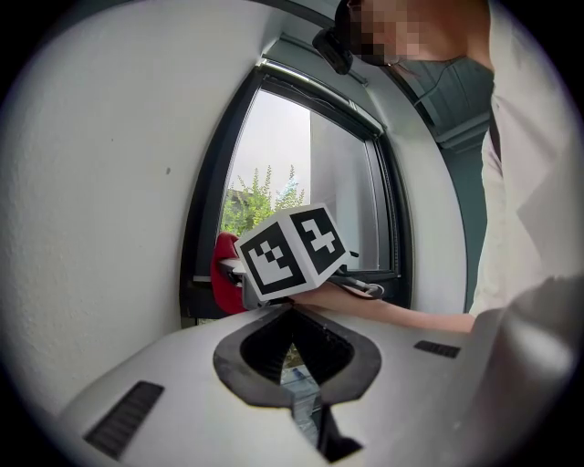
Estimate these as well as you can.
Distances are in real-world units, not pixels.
The spot at <283, 274> lies at a distance from the spot at <382, 243> of about sixty-one centimetres.
The spot at <415, 250> is more remote from the camera than the spot at <283, 274> by thirty-seven centimetres.
The picture puts the spot at <387, 180> at a depth of fifty-six centimetres.
The spot at <249, 284> sits fourteen centimetres from the camera.
distance from the spot at <387, 180> to the spot at <374, 177> is roughly seven centimetres
